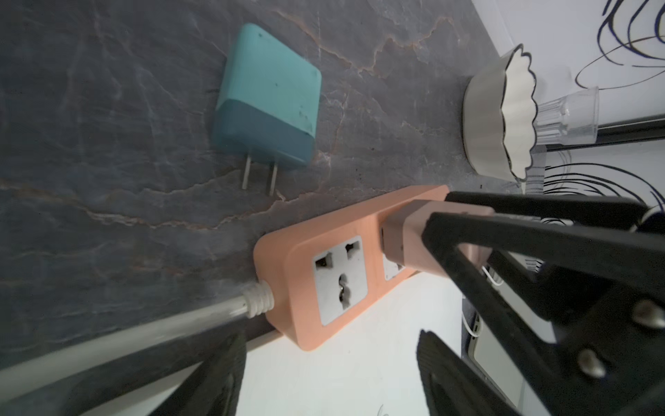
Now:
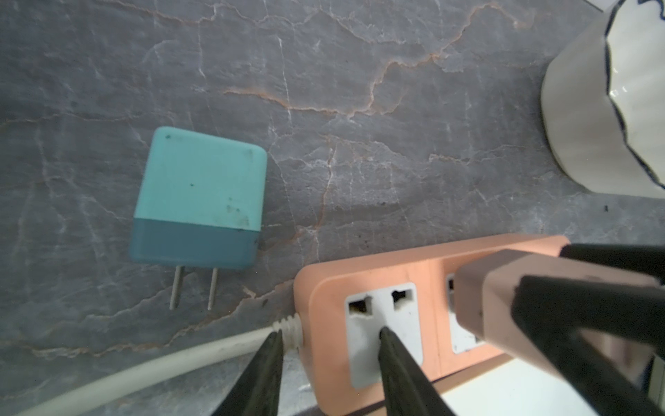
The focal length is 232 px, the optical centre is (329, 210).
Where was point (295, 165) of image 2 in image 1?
[320, 98]
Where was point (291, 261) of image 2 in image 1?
[311, 177]
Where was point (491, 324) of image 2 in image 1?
moved
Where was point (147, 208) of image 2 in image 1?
[243, 93]
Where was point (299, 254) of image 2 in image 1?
[317, 173]
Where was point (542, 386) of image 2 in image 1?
[441, 285]
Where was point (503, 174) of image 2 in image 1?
[438, 148]
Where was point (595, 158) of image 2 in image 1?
[486, 148]
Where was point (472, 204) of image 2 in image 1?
[420, 164]
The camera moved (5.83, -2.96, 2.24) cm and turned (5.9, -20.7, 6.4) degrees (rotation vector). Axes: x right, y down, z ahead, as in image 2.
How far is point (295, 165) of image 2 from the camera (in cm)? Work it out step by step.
In image 1: (320, 98)
Lens distortion: small, but non-square pixels can throw off triangulation
Depth ≈ 12.1 cm
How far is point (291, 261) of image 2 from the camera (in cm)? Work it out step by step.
In image 1: (311, 177)
Lens distortion: small
With the camera's turn undone = (311, 177) rotated by (-5.9, 20.7, -6.4) degrees = (394, 198)
Disparity in x = 394 − 291 = 103 px
Pixels from centre = 394 − 329 = 65 px
Depth = (focal length × move right − pixels from centre × move ahead) / disparity = (232 × 5.83 − 65 × 2.24) / 103 = (1352.56 − 145.6) / 103 = 1206.96 / 103 = 11.7 cm
